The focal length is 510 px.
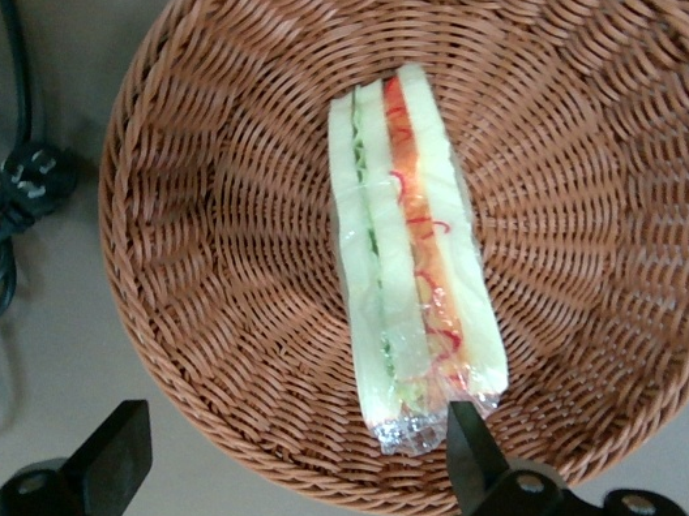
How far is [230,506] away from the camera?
0.348 meters

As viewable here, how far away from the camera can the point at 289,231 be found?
10.67 inches

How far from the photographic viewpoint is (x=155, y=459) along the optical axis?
0.342 meters

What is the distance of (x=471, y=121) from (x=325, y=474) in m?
0.196

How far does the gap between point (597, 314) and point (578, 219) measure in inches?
2.16

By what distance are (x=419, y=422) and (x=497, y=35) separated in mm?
181

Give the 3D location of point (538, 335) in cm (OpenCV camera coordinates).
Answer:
(10.6, 4.2, 27.7)

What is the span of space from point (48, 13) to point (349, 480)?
294 mm

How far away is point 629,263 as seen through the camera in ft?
0.843

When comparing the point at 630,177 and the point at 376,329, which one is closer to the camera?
the point at 376,329

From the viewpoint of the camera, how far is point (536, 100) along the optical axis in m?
0.242

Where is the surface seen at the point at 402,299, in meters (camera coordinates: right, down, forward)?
(0.020, 0.014, 0.178)

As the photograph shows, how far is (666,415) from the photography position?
0.234m

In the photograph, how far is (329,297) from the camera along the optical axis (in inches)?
11.06

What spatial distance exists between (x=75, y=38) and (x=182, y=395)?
0.650 feet

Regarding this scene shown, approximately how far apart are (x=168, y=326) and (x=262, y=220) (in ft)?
0.239

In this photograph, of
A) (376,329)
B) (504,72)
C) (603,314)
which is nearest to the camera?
(376,329)

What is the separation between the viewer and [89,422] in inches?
13.30

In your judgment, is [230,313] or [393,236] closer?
[393,236]

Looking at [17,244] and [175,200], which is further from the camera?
[17,244]

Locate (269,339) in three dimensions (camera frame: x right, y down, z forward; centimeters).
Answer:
(-4.3, 4.7, 29.3)

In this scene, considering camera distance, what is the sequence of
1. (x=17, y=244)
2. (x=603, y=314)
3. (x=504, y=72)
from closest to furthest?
(x=504, y=72)
(x=603, y=314)
(x=17, y=244)

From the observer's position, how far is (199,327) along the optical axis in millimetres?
271
